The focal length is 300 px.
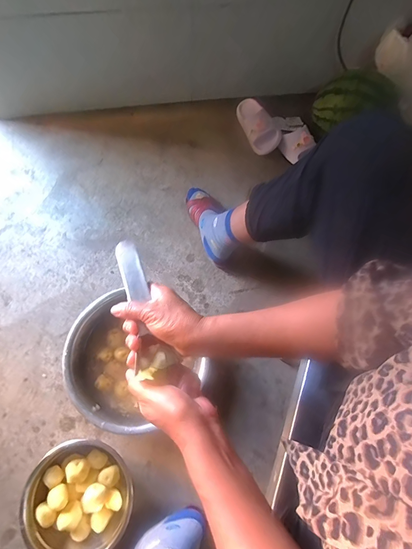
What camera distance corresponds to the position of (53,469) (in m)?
0.564

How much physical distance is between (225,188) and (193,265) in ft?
0.883

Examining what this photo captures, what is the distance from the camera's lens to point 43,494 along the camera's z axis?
0.547m

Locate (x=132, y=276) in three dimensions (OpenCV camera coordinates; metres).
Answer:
(-0.104, 0.002, 0.416)

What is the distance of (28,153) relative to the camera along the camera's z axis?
2.912 feet

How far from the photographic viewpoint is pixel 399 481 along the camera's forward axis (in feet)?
0.659

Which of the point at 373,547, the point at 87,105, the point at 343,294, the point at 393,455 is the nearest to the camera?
the point at 373,547

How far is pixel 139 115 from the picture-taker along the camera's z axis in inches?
36.77

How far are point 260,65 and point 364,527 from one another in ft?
3.939

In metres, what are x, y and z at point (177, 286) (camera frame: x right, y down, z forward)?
(-0.073, 0.031, 0.763)

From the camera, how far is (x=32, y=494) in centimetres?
53.7

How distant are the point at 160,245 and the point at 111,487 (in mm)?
547

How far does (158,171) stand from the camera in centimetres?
87.4

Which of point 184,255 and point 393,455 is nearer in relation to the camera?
point 393,455

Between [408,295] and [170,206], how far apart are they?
26.27 inches

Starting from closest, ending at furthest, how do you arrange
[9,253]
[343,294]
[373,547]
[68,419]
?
[373,547] → [343,294] → [68,419] → [9,253]

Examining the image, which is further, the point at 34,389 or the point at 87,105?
the point at 87,105

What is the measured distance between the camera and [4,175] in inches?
33.61

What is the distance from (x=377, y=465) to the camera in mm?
225

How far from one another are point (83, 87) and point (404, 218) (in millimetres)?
965

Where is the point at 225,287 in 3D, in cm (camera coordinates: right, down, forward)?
(4.9, 3.2, 76.3)

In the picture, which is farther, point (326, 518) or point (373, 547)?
point (326, 518)

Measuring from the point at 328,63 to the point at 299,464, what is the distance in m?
1.099
